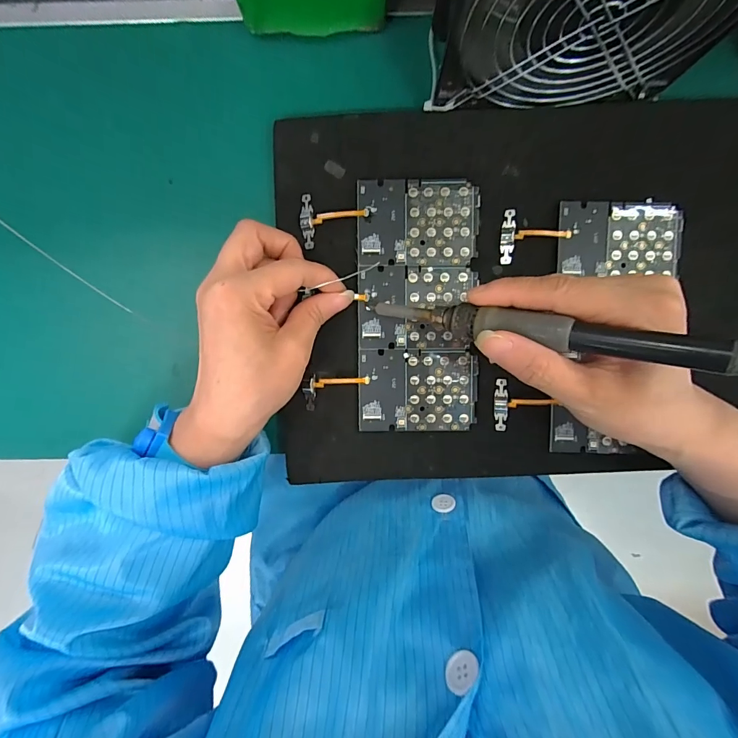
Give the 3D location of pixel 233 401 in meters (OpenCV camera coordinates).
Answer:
(-0.074, 0.018, 0.209)

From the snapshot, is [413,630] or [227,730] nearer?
[227,730]

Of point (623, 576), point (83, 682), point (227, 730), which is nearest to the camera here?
point (227, 730)

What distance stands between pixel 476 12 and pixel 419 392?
0.219 meters

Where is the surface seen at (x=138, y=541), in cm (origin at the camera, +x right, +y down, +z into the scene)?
(-13.0, 9.7, 21.6)

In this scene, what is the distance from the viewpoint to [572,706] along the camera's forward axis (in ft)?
0.601

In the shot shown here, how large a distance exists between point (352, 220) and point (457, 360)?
117 mm

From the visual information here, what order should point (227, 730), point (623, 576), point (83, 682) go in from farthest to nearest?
point (623, 576) > point (83, 682) > point (227, 730)

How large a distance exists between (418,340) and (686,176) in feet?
0.827

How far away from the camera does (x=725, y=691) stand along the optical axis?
20.3 centimetres

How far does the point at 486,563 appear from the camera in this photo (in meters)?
0.266

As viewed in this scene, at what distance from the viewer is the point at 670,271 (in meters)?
0.255

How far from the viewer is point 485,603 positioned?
0.233 meters

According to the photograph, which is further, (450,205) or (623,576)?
(623,576)

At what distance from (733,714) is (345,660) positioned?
197mm

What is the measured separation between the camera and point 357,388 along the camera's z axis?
0.263 metres

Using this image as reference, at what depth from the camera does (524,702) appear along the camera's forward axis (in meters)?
0.185

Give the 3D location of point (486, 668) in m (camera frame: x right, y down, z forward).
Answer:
(0.061, 0.156, 0.200)

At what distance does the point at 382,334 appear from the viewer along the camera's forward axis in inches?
10.23

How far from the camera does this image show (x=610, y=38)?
20.0cm

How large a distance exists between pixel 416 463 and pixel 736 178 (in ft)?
0.944

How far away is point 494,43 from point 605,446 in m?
0.256

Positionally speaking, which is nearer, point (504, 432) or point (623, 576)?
point (504, 432)
